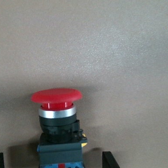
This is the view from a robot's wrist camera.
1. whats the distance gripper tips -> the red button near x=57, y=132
The gap is 49 mm.
